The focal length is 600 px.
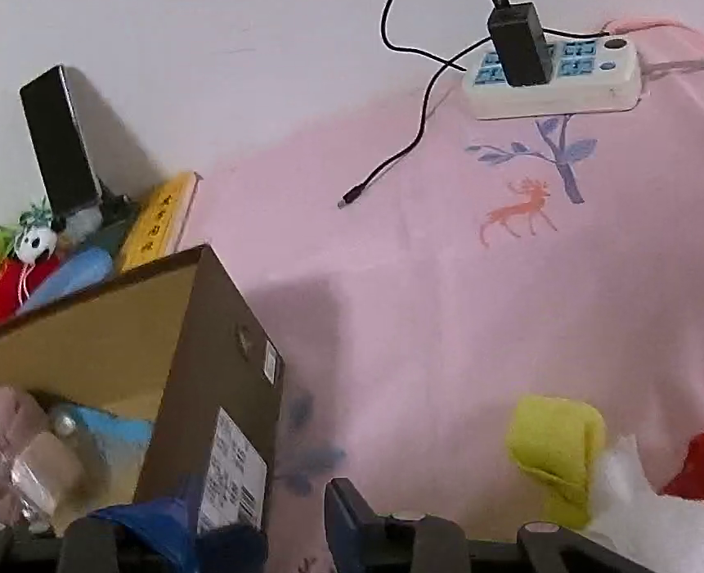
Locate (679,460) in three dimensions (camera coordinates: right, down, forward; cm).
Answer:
(16.3, 7.9, 25.9)

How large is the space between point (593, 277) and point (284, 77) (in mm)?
394

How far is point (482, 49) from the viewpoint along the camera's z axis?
577 millimetres

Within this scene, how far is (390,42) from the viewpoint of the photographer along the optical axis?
1.932 ft

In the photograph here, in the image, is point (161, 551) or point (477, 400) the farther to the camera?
point (477, 400)

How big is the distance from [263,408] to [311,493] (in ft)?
0.198

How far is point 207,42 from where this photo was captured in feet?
1.914

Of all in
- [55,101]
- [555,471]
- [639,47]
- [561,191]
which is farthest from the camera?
[55,101]

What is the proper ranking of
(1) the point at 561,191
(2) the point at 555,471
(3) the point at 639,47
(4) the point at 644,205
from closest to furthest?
(2) the point at 555,471 < (4) the point at 644,205 < (1) the point at 561,191 < (3) the point at 639,47

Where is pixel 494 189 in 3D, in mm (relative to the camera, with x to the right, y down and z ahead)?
(111, -76, 464)

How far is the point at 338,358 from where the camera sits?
396 mm

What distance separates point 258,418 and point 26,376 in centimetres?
21.2

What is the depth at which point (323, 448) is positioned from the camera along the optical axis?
0.347 m

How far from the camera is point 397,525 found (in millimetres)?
96

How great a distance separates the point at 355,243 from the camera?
1.574 ft

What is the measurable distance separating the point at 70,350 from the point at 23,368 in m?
0.052

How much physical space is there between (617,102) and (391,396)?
12.67 inches

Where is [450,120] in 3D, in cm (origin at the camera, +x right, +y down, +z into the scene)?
(9.6, -15.8, 56.4)

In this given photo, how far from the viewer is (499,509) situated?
27.8cm

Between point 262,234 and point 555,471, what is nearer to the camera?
point 555,471

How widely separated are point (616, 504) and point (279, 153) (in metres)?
0.533

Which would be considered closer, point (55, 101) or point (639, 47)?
point (639, 47)

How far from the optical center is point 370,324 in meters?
0.410
